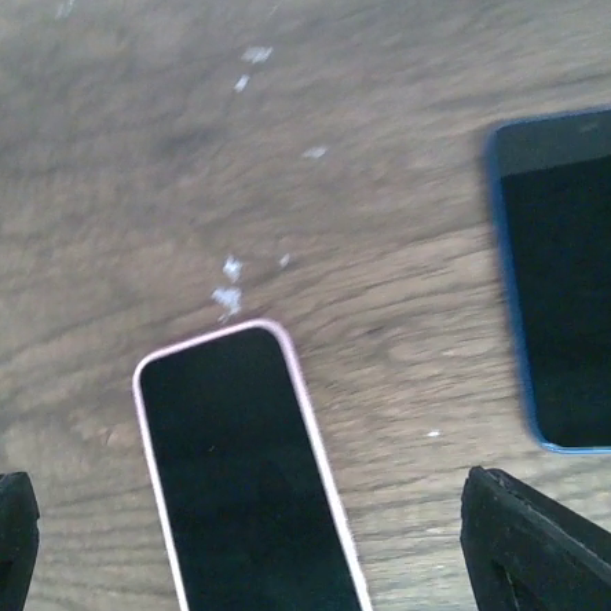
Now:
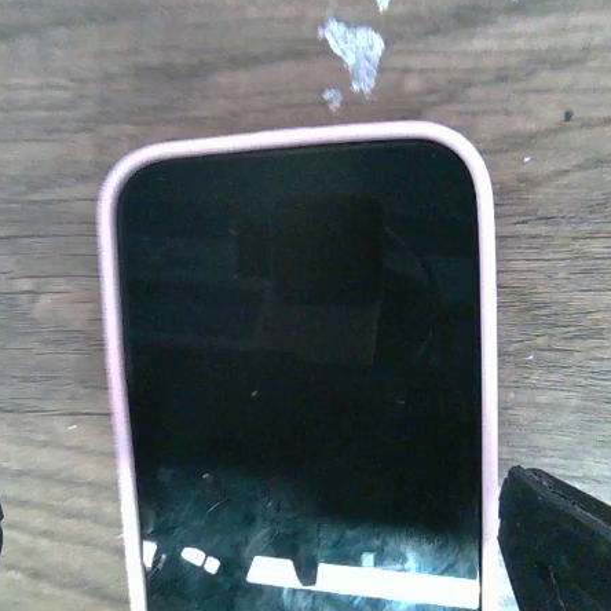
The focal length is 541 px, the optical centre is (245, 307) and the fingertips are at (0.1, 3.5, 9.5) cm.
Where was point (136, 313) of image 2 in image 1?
[156, 429]
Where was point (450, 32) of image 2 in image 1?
[263, 283]
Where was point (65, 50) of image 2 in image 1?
[110, 324]
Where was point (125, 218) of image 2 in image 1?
[145, 385]
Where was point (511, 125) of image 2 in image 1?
[296, 313]
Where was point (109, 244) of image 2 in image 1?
[139, 401]
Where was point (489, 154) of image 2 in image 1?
[290, 326]
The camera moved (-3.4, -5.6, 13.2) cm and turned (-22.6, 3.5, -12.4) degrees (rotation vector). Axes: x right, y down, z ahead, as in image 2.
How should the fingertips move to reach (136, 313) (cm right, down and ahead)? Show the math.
In image 1: (156, 429)
Lens distortion: small
With the camera's turn undone = (156, 429) rotated by (22.6, -3.5, 12.4) degrees = (121, 188)
Shift in y = 188 - 313 = -125 px
Pixels from centre = 188 - 307 = -119 px
Depth = (focal length * move down - pixels from centre * move ahead) / shift = (541 * (-5.6) - (-119) * 13.2) / (-125) = (-3029.6 - (-1570.8)) / (-125) = -1458.8 / (-125) = 11.7 cm
Right of the camera = (x - centre x) * depth / focal length = (136 - 245) * 11.7 / 541 = -2.4 cm
Down from the camera = (y - centre y) * depth / focal length = (313 - 307) * 11.7 / 541 = 0.1 cm
From the fingertips = (right, down, depth) - fingertips = (-2.4, 0.1, 11.7) - (0.1, 3.5, 9.5) = (-2.5, -3.4, 2.2) cm
Between the fingers? no
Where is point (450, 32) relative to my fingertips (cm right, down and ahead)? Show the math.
In image 1: (263, 283)
Lens distortion: small
With the camera's turn undone = (263, 283) rotated by (22.6, -3.5, 12.4) degrees = (260, 56)
Shift in x = 260 - 450 = -190 px
Pixels from centre = 260 - 245 = 15 px
Depth = (focal length * move right - pixels from centre * move ahead) / shift = (541 * (-3.4) - 15 * 13.2) / (-190) = (-1839.4 - 198) / (-190) = -2037.4 / (-190) = 10.7 cm
Right of the camera = (x - centre x) * depth / focal length = (450 - 245) * 10.7 / 541 = 4.1 cm
Down from the camera = (y - centre y) * depth / focal length = (32 - 307) * 10.7 / 541 = -5.4 cm
From the fingertips = (right, down, depth) - fingertips = (4.1, -5.4, 10.7) - (0.1, 3.5, 9.5) = (4.0, -8.9, 1.2) cm
Between the fingers? no
